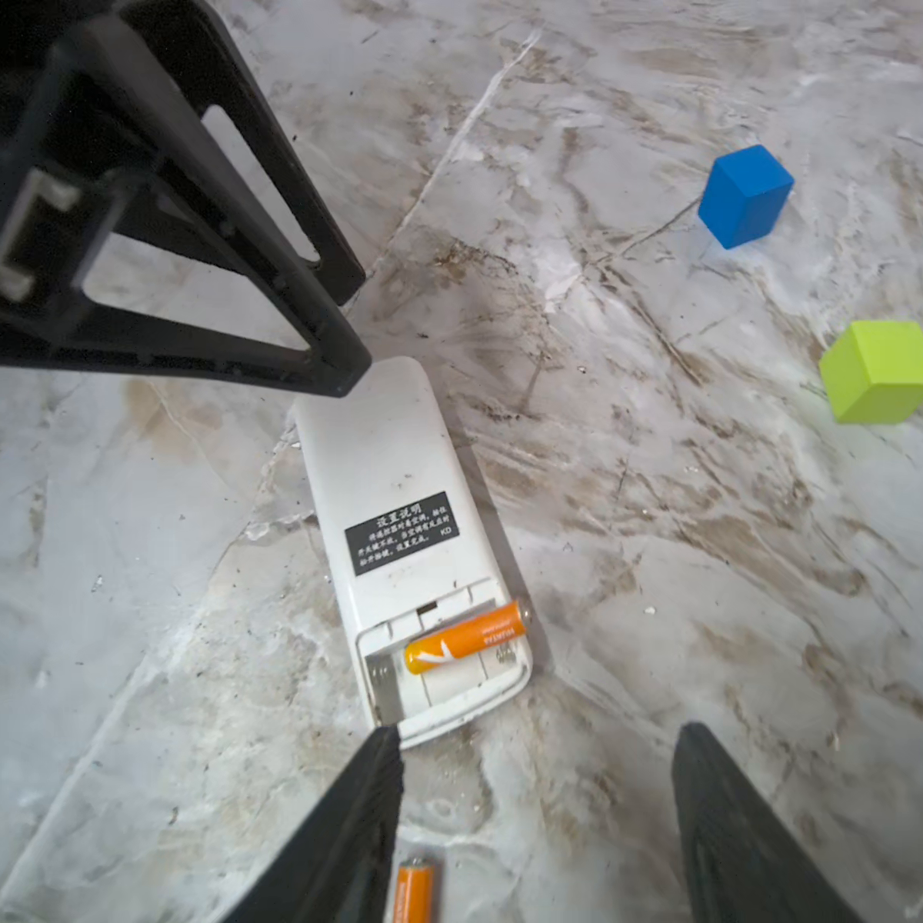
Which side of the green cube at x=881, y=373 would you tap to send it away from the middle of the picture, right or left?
left
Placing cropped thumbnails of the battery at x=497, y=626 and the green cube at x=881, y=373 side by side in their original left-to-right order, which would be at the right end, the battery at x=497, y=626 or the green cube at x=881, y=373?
the green cube
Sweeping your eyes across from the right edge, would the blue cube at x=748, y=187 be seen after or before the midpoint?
before
